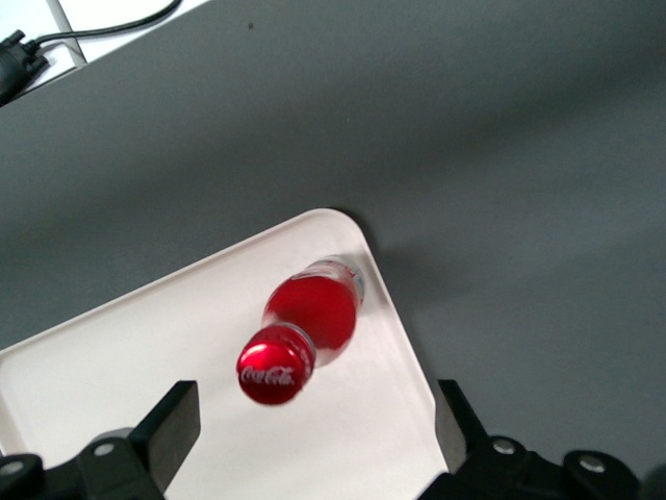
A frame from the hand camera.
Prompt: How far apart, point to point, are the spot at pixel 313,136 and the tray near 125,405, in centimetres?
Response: 28.9 centimetres

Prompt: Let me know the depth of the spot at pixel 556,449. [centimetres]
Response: 33.1 centimetres

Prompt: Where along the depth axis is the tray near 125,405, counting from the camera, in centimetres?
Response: 35.6 centimetres

